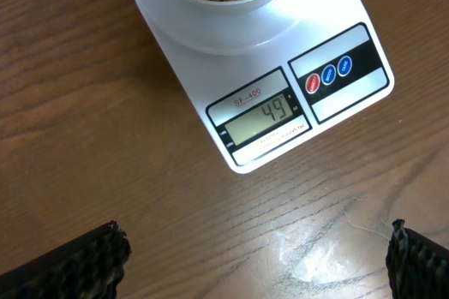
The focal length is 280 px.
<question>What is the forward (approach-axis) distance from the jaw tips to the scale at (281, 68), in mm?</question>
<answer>147 mm.</answer>
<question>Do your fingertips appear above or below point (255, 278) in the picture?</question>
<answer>Above.</answer>
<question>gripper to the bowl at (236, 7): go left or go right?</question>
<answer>Left.</answer>
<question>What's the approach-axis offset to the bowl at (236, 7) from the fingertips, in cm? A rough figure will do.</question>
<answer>12 cm.</answer>
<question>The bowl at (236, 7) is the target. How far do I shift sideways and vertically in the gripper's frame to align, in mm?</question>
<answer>Left: 15 mm; up: 74 mm.</answer>
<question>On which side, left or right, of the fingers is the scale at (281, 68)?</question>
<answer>Right.</answer>
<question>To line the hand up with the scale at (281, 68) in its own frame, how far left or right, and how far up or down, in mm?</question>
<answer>Right: 17 mm; up: 32 mm.</answer>
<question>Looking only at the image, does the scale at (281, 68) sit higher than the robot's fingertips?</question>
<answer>Yes.</answer>
